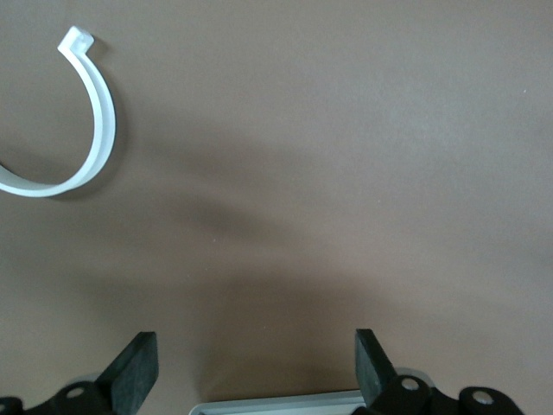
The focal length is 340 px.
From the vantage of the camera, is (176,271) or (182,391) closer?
(176,271)

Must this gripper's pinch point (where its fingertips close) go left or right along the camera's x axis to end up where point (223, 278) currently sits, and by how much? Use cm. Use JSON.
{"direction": "left", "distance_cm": 5.1}

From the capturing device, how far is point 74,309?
38.7 cm

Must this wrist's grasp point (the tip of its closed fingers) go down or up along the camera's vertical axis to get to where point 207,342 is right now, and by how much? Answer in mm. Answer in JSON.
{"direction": "down", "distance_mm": 92}

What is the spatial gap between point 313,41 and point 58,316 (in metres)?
0.41

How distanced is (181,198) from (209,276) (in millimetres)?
91

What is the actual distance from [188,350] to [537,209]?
0.41 meters

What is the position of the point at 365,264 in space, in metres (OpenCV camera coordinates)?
(0.092, 0.057, 0.356)

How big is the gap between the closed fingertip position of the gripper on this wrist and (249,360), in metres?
0.26

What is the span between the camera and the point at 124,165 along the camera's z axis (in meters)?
0.34

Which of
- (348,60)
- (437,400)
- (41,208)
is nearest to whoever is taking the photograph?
(437,400)

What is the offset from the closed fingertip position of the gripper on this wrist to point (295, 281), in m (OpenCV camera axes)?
(0.028, 0.014, 0.201)

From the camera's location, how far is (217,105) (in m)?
0.32

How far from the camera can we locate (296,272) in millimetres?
362

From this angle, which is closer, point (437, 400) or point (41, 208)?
point (437, 400)

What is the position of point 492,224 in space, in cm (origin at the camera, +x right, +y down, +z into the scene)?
(21.7, 1.3, 33.9)

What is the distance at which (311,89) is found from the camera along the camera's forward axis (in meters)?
0.31

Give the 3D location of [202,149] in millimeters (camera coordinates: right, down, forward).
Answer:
(-76, -62, 332)

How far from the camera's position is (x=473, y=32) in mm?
295

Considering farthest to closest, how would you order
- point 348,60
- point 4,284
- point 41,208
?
point 4,284 → point 41,208 → point 348,60

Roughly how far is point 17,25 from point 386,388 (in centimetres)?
41.4

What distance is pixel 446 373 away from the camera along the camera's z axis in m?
0.39

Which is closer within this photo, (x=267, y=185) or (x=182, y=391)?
(x=267, y=185)

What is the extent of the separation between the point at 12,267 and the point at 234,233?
10.22 inches

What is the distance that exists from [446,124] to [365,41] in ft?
0.36

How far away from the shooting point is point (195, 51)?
30.9cm

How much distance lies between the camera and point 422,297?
0.36 metres
